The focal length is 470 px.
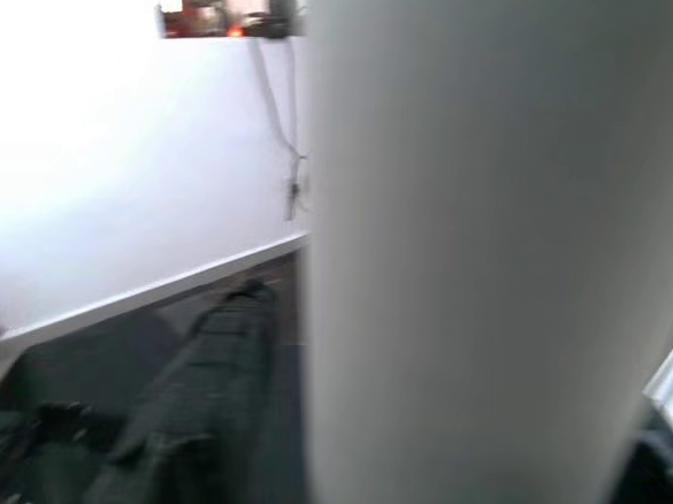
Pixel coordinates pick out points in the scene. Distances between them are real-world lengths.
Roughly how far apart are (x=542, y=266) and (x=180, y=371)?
0.052 m

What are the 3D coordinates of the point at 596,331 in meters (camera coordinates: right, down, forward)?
(0.029, 0.009, 0.051)

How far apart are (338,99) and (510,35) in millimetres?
17

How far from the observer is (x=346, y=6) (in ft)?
0.143

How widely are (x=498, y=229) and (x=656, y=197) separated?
0.62 inches

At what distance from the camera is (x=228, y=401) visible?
6.3 cm

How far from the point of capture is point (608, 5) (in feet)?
0.125

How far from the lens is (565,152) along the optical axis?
42mm

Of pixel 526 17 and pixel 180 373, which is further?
pixel 180 373

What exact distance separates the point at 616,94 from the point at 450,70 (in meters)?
0.015

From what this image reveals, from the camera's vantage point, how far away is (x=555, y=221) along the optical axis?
4.4cm

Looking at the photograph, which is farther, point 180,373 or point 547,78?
point 180,373

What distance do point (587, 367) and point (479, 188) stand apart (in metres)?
0.027

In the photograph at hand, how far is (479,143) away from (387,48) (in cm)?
1.2

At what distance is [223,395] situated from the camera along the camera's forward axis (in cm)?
6.4

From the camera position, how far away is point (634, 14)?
0.126ft

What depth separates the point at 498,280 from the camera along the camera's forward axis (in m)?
0.048

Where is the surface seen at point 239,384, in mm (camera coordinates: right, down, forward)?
(-14, 19, 66)

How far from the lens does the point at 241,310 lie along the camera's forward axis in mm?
84

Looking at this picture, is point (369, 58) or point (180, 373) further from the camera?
point (180, 373)

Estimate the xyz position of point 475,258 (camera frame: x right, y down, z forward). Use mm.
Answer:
(14, 1, 47)
